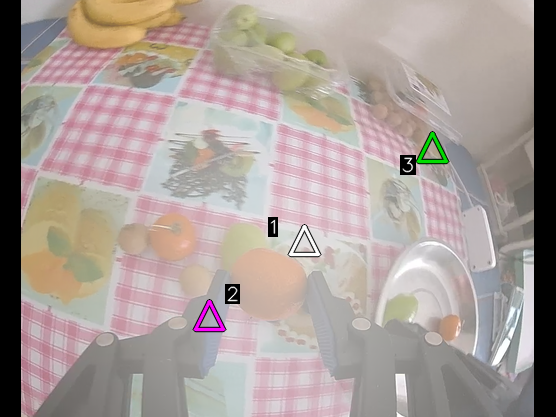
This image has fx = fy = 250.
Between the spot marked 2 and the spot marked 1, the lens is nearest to the spot marked 2.
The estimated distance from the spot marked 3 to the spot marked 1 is 0.376 meters.
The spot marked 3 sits 0.422 meters from the camera.
